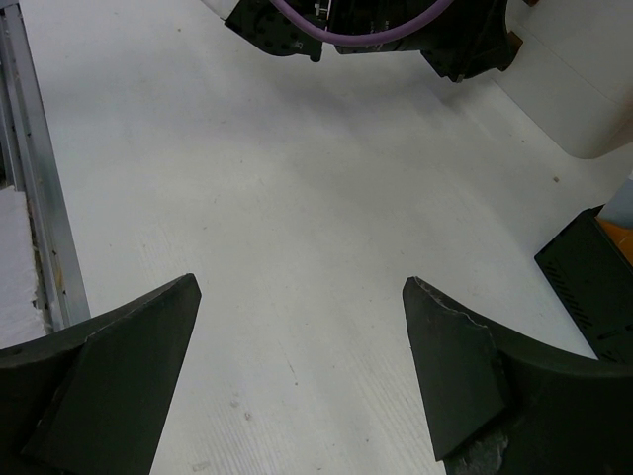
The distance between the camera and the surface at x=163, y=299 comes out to 116 mm.
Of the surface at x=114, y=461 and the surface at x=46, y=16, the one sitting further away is the surface at x=46, y=16.
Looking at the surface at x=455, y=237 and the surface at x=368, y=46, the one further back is the surface at x=455, y=237.
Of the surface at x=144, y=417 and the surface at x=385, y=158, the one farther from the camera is the surface at x=385, y=158.
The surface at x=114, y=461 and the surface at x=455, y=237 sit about 346 mm from each other.
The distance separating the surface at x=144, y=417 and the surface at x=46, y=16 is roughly 730 mm.
